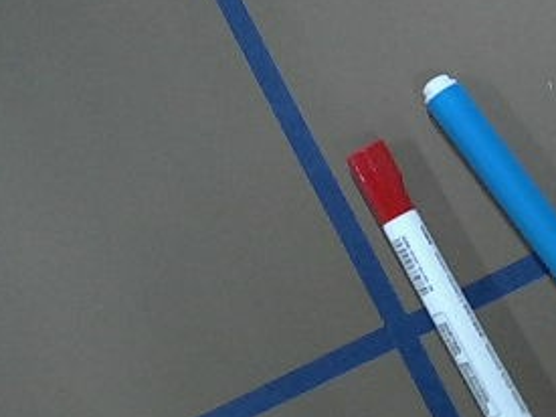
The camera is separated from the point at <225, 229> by 39.7 centimeters.
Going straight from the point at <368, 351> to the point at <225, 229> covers 7.8 centimeters.
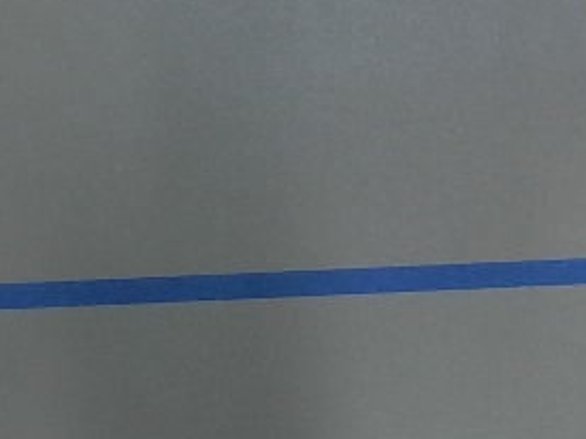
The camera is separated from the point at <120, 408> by 38.5 centimeters.
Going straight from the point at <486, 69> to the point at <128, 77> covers 13.9 centimeters.
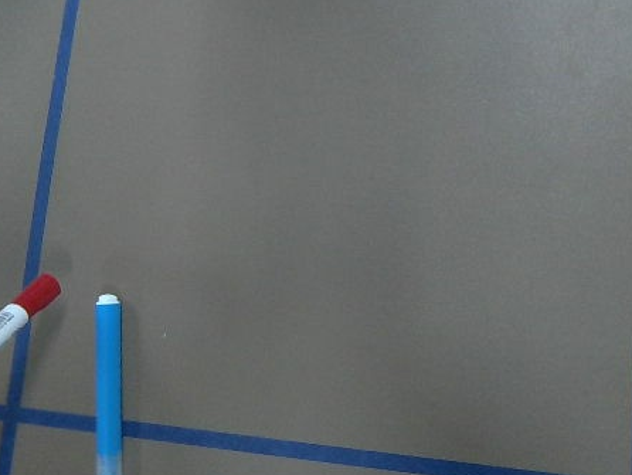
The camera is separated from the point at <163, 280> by 43.9 centimeters.
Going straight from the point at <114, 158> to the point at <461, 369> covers 26.8 centimeters.
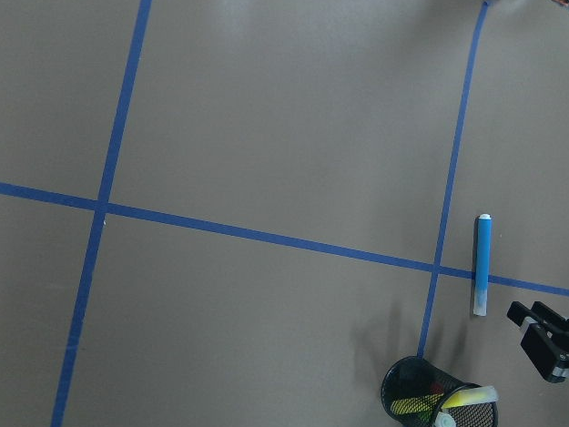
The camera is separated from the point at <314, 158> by 48.0 centimeters.
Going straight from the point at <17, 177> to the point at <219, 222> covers 19.0 centimeters.
